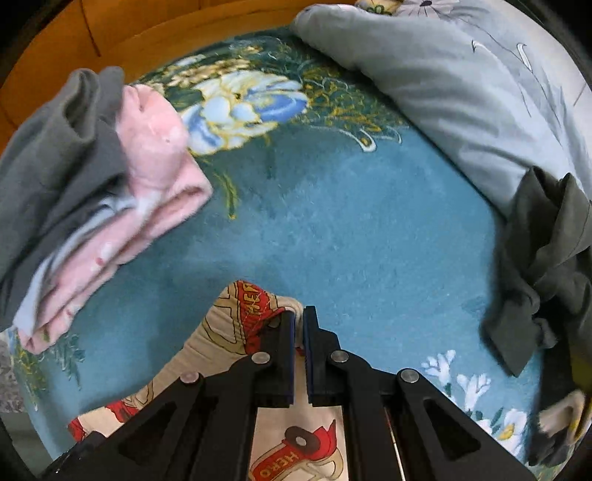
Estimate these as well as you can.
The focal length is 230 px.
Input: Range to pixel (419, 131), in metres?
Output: 0.222 metres.
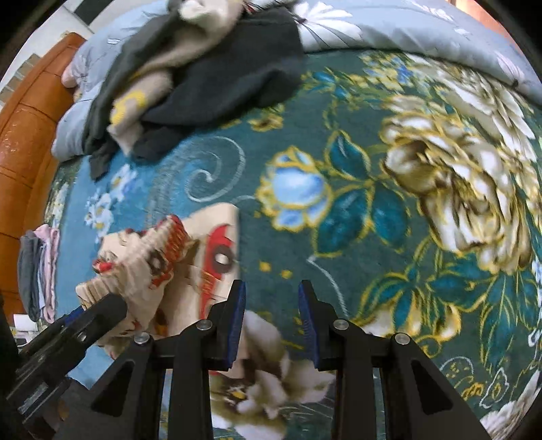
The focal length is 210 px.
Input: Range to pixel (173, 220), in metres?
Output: 0.160 metres.
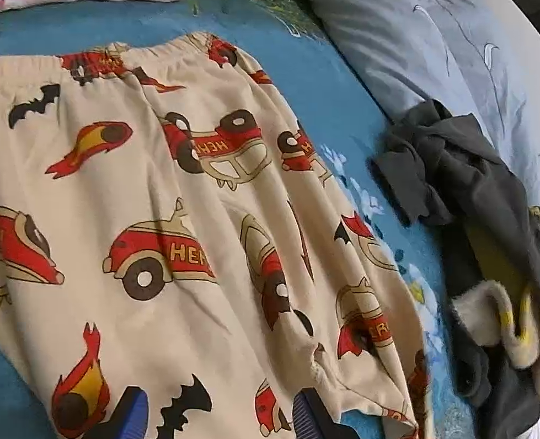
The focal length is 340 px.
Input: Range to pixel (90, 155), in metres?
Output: 0.164 metres.
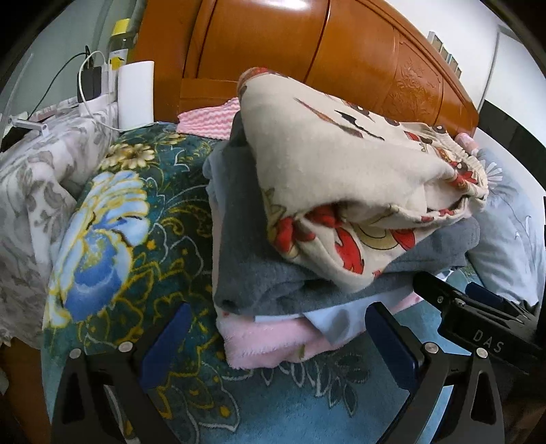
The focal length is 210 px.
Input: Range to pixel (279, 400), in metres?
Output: 0.114 metres.
